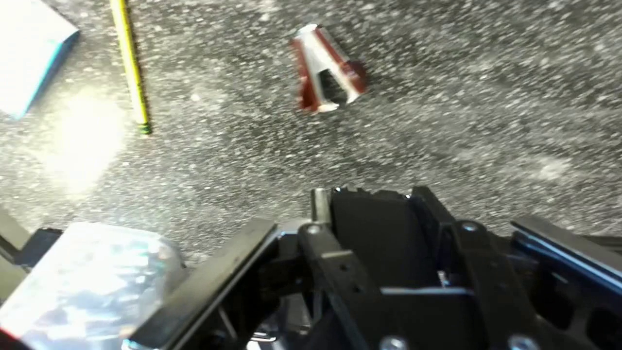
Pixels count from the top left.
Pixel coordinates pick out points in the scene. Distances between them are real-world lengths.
dist the spot at (249,148) to the spot at (578,21): 25.6 cm
staple remover (x, y): (318,56)
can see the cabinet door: no
